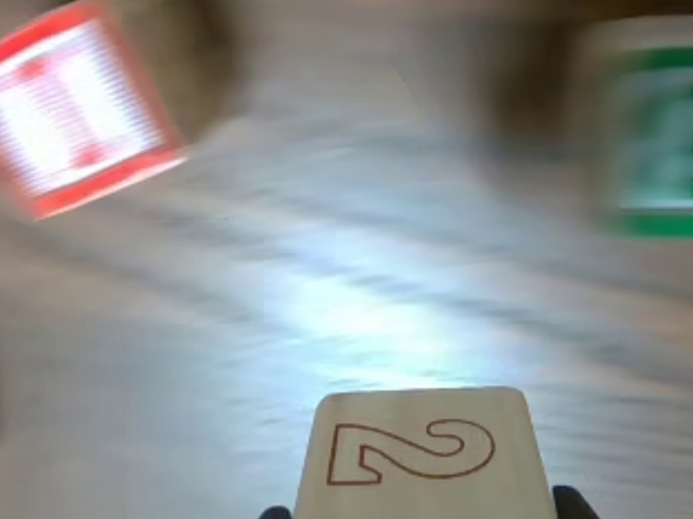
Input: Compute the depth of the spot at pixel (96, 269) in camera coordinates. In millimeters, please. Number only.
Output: 176
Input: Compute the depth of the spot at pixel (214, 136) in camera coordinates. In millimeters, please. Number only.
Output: 155
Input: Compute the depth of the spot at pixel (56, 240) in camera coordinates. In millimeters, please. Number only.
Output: 175
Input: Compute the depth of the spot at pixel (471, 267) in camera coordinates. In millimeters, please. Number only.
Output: 155
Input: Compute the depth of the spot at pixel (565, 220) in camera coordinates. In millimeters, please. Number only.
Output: 145
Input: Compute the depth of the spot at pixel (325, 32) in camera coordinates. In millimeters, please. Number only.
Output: 140
